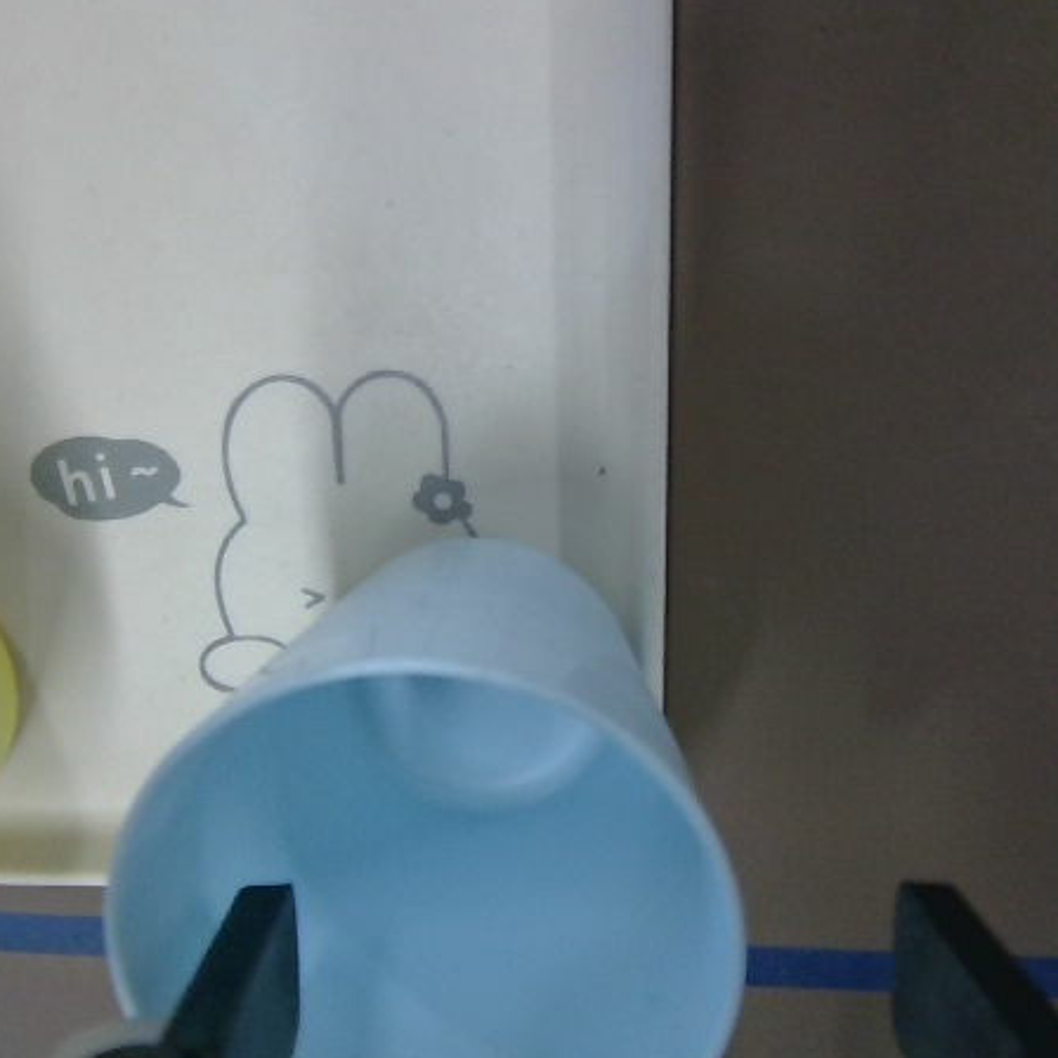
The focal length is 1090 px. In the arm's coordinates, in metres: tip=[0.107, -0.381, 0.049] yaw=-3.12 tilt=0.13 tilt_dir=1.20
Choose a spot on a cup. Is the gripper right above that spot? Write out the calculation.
Cup: pixel (452, 766)
Spot straight below the gripper: (606, 879)
Gap right in the image: about -0.029 m
Gap up in the image: about -0.003 m
Image right, in the arm's axes = (cos(yaw), sin(yaw)) = (cos(-3.12), sin(-3.12)) = (-1.000, -0.022)
Image up, in the arm's axes = (-sin(yaw), cos(yaw)) = (0.022, -1.000)
Move = gap right * image right + gap up * image up = -0.029 * (-1.000, -0.022) + (-0.003) * (0.022, -1.000) = (0.029, 0.004) m
Target = tip + move = (0.107, -0.381) + (0.029, 0.004) = (0.136, -0.377) m
Distance to move = sqrt(0.029^2 + 0.004^2) = 0.029 m
Lined up (within 0.02 m)? 0.029 >= 0.02, so no
